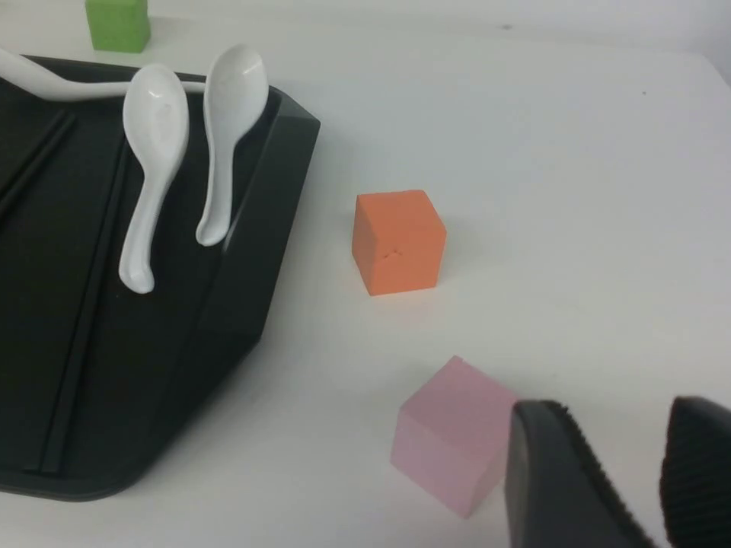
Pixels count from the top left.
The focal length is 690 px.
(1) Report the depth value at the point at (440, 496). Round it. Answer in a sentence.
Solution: From where the picture was taken, the point at (440, 496) is about 10 in away.
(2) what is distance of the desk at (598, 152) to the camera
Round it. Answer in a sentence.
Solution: The z-distance from the camera to the desk at (598, 152) is 18 in.
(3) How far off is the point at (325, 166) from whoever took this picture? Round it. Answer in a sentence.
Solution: Along the camera's viewing axis, the point at (325, 166) is 17 in out.
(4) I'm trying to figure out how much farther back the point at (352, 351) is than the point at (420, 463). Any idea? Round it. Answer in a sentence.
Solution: The point at (352, 351) is farther from the camera than the point at (420, 463) by 2 in.
